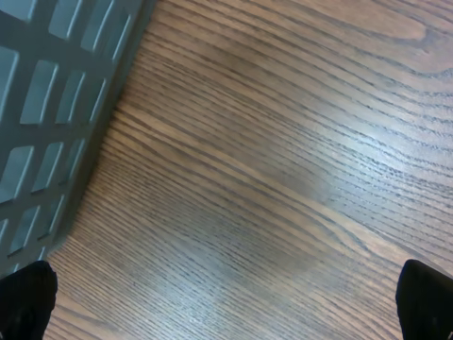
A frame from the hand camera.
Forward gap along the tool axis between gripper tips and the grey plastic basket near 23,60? I'd say 0.043 metres.
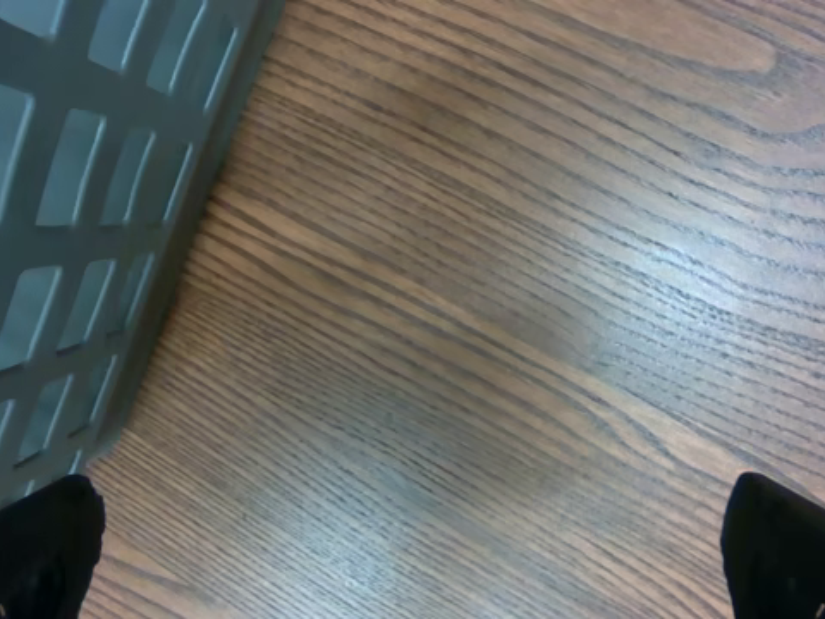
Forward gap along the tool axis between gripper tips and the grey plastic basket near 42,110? I'd say 0.044 metres.
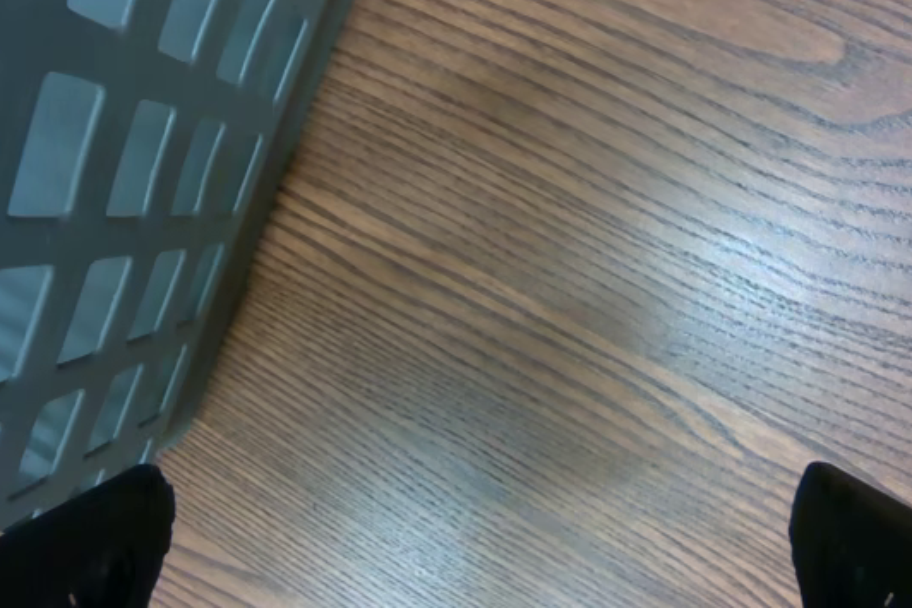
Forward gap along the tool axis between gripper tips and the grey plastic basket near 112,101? I'd say 0.043 metres.
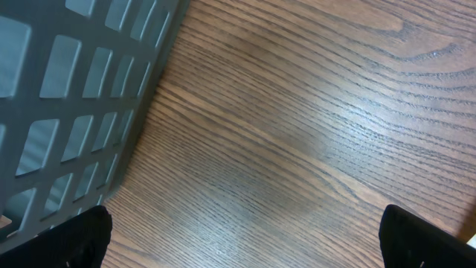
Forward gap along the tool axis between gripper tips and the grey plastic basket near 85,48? I'd say 0.044 metres.
